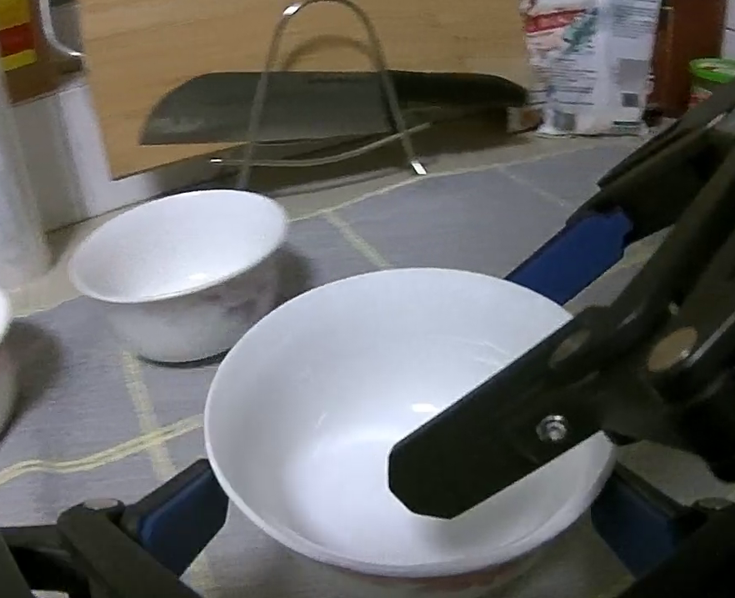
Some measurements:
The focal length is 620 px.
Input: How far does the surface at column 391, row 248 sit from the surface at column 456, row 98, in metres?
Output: 0.149 m
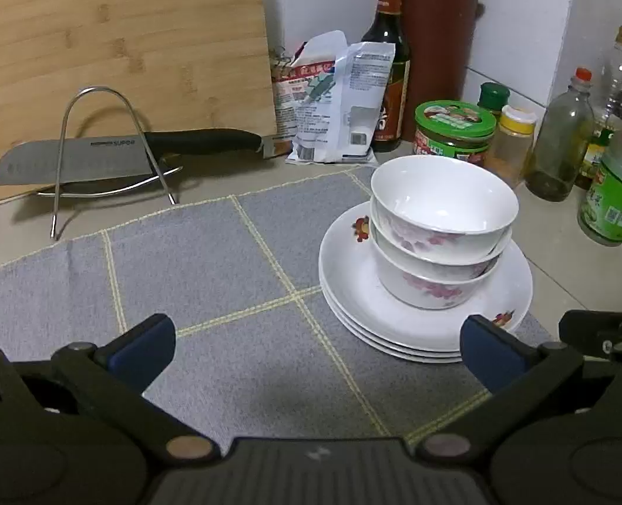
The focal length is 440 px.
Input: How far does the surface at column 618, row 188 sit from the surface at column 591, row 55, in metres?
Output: 0.206 m
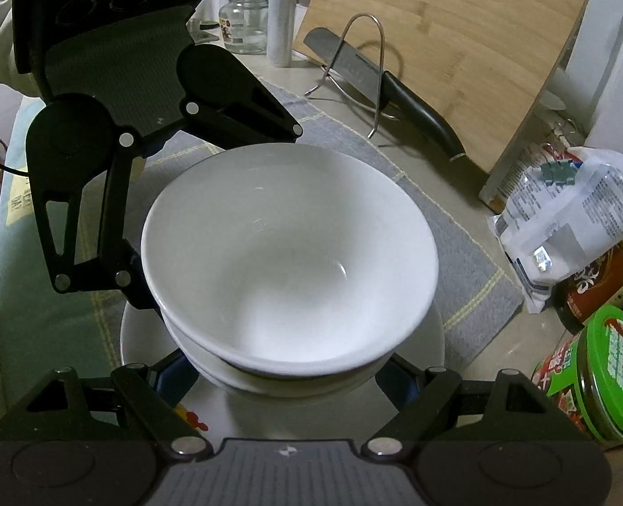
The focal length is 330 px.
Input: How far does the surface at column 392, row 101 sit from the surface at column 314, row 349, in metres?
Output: 0.305 m
